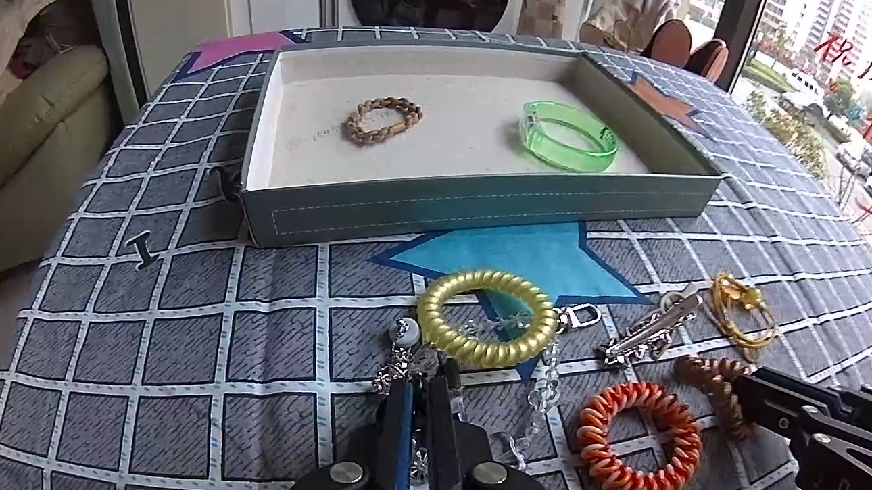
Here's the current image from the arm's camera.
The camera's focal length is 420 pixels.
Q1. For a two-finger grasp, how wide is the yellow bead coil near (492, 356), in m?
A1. About 0.056 meters across.

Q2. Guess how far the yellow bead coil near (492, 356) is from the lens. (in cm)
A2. The camera is 15.2 centimeters from the yellow bead coil near (492, 356).

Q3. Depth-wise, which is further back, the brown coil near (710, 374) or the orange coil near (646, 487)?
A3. The more distant is the brown coil.

